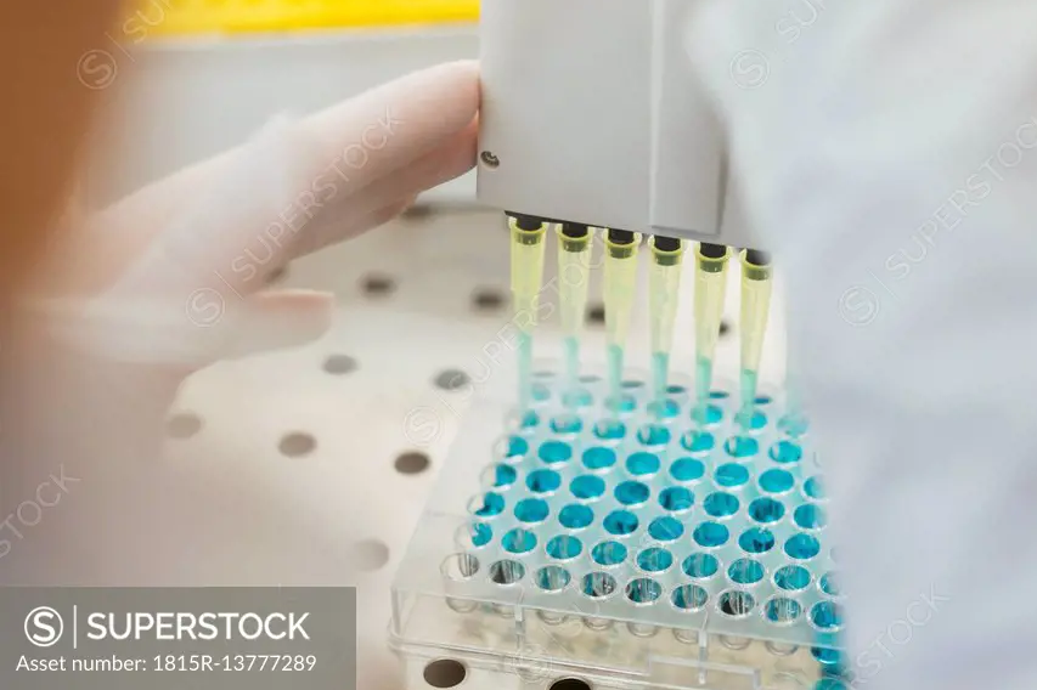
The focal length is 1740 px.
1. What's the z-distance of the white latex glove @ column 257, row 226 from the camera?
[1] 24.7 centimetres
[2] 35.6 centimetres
2
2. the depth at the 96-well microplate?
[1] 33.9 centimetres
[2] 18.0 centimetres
1
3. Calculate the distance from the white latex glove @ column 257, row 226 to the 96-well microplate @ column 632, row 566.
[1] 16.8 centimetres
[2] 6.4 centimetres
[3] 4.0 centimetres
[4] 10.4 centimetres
4
